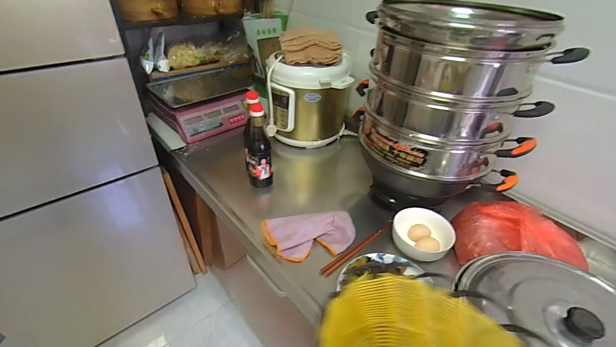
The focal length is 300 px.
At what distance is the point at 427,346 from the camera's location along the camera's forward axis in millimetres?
344

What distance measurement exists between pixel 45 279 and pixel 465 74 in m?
1.483

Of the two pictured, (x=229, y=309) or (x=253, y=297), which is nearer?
(x=229, y=309)

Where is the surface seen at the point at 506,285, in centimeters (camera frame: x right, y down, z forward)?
(35.0, 19.7, 53.0)

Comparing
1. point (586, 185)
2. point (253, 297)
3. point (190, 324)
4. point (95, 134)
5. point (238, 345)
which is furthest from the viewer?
point (95, 134)

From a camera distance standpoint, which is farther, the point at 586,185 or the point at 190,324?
the point at 190,324

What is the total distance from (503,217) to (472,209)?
6.6 centimetres

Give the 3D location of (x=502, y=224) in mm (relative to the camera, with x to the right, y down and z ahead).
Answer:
(433, 114, 671)

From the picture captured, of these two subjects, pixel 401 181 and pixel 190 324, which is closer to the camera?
pixel 401 181

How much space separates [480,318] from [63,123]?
1868 millimetres

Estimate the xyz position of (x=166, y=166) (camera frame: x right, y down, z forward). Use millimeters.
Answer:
(-518, -26, 1103)

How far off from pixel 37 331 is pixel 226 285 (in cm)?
71.4

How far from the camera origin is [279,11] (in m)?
1.191

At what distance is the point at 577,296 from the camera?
479 mm

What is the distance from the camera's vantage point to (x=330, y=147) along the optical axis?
3.463 ft

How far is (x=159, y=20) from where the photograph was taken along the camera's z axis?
3.473 feet

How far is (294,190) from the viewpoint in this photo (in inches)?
43.80

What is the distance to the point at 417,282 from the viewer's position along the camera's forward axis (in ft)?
1.093

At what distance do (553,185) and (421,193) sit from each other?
0.341 metres

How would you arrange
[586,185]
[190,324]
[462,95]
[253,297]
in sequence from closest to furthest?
[462,95]
[586,185]
[190,324]
[253,297]

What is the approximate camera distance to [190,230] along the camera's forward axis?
4.318 ft

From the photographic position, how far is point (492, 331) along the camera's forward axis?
301mm

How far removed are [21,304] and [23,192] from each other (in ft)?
1.909
